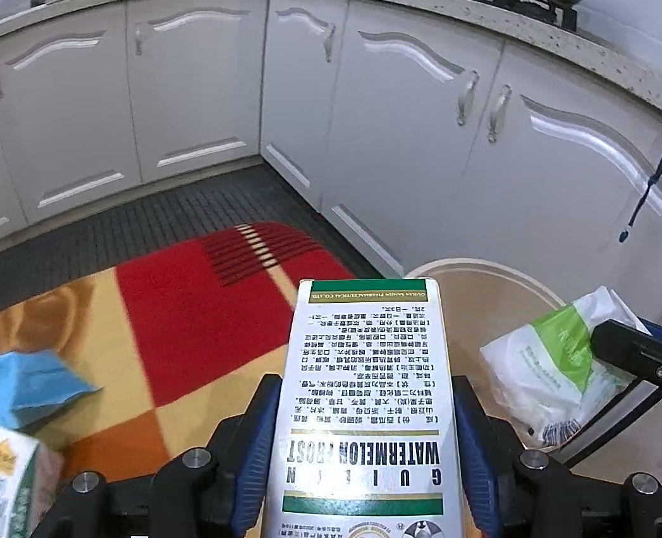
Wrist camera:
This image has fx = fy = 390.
1. what depth is the cabinets seen at (402,133) at
about 79.2 cm
2. Now find how far the white medicine box seen at (364,436) is from the spot at (521,165).
about 61.0 cm
3. Along the optical axis, what's the offset from the blanket-covered table seen at (168,310) to the spot at (177,10)?
about 64.2 cm
4. How far is the spot at (511,431) from where the picture was taken?
about 8.4 cm
5. i need the depth for the white medicine box seen at (364,436)
about 9.5 cm
6. Do you think the spot at (76,321) or the spot at (521,165) is closer to the camera?
the spot at (76,321)
7. Tell me how far into the scene the spot at (453,183) sits, measured from the camera.
about 72.0 cm
